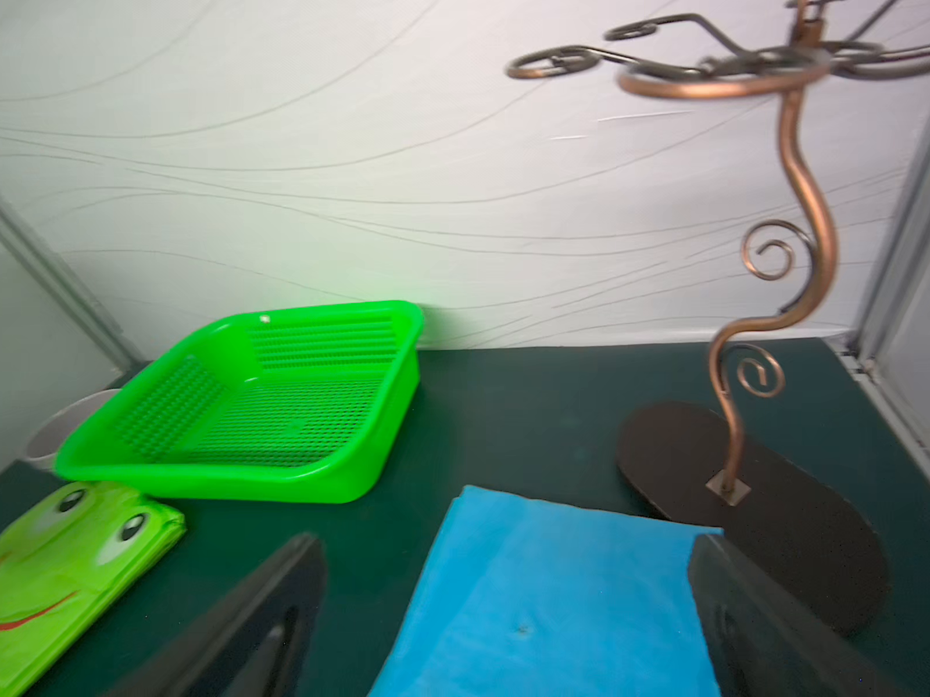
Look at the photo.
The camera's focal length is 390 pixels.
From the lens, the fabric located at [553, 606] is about 29.7 centimeters away.
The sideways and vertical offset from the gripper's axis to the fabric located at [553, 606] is 4.5 centimeters right and 21.2 centimeters down.
